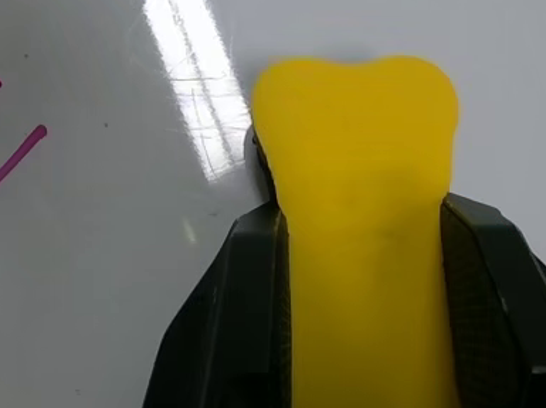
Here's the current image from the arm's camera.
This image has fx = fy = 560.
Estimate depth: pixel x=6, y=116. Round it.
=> 0.11 m
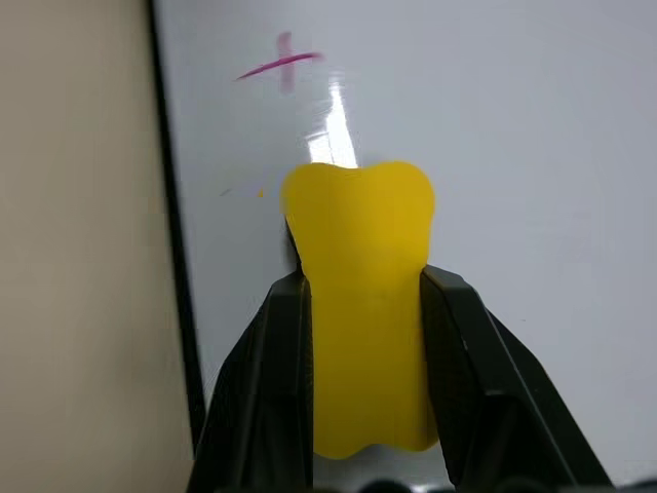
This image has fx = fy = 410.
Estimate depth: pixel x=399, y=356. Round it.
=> 0.09 m
